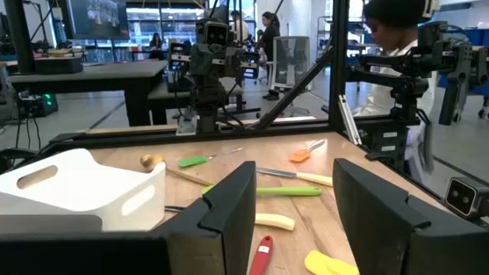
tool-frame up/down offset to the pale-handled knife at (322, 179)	Down 22.3 cm
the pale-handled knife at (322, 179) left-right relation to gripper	Right
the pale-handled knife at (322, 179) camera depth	51.7 cm
